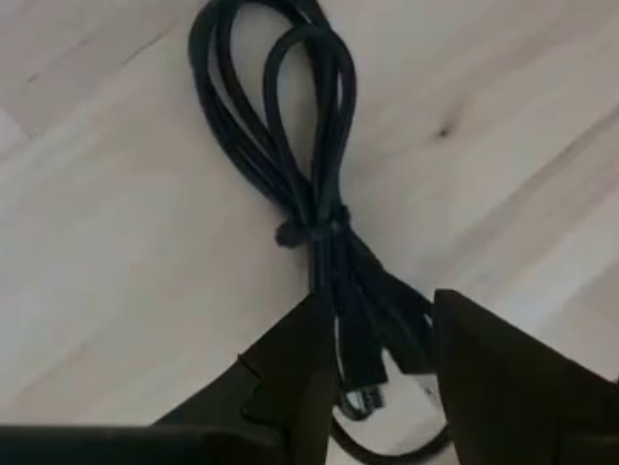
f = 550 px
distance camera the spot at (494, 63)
15.0 centimeters.
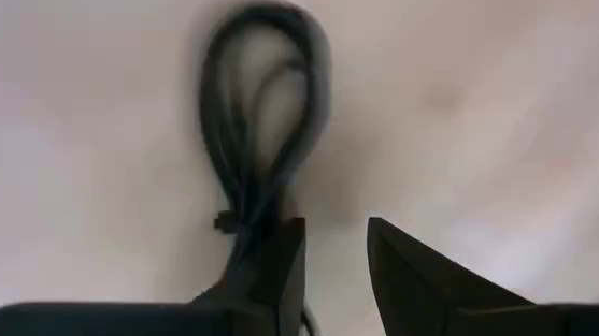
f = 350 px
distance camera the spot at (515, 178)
11.8 centimeters.
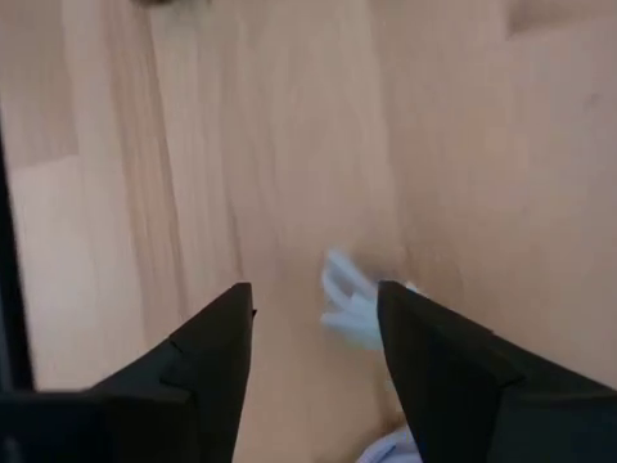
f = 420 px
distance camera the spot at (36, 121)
18.6 centimeters.
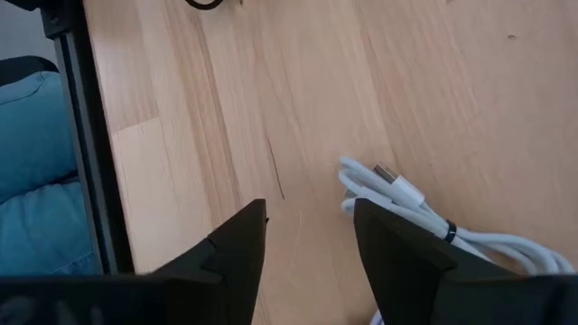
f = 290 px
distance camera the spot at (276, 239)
17.1 centimeters.
